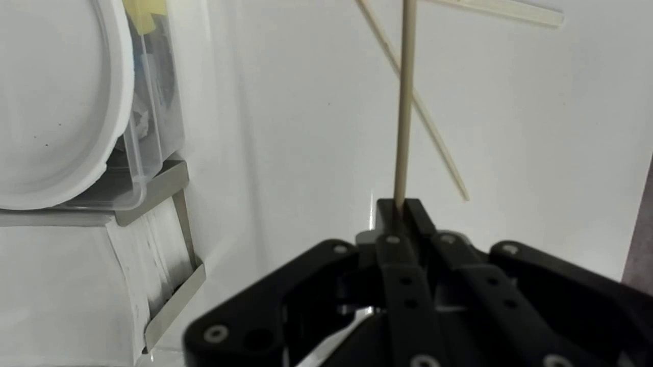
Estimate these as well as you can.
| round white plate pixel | 50,91 |
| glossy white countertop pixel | 306,128 |
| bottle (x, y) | can't see any bottle |
